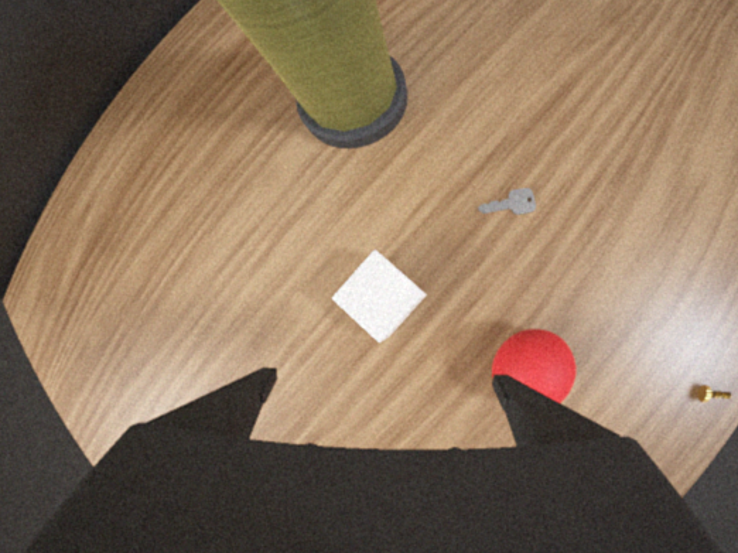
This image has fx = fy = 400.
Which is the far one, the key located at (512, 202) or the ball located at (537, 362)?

It would be the key.

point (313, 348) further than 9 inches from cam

Yes.

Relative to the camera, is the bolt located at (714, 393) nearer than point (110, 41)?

Yes.

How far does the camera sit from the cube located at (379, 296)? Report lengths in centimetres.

25 centimetres from the camera.

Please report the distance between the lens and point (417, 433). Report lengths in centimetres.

Estimated at 28 centimetres.

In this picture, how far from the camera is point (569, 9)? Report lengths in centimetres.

28 centimetres from the camera.

